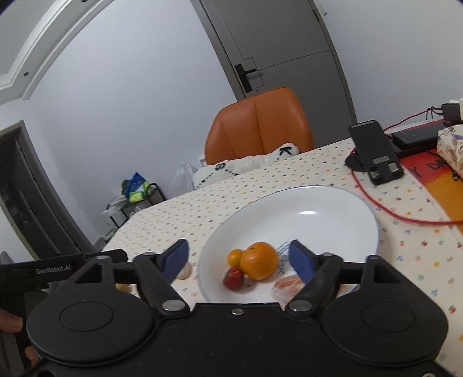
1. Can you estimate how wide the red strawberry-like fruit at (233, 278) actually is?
2 centimetres
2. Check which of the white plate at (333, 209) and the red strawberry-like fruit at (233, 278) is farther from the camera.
the white plate
